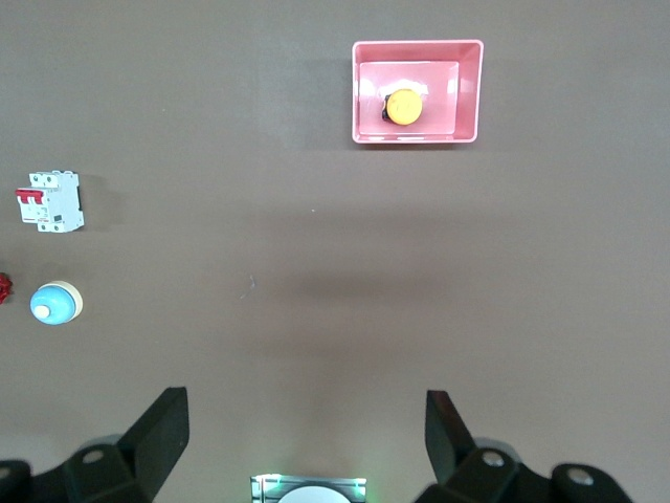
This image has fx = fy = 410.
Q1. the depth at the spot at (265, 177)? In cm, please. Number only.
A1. 55.4

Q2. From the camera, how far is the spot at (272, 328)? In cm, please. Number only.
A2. 61.2

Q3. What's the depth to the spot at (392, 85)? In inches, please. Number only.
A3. 20.3

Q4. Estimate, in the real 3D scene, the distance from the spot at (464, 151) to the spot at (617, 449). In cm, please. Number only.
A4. 54.9

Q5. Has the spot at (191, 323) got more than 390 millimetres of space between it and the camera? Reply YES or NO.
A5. YES

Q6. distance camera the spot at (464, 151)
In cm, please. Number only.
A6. 53.9

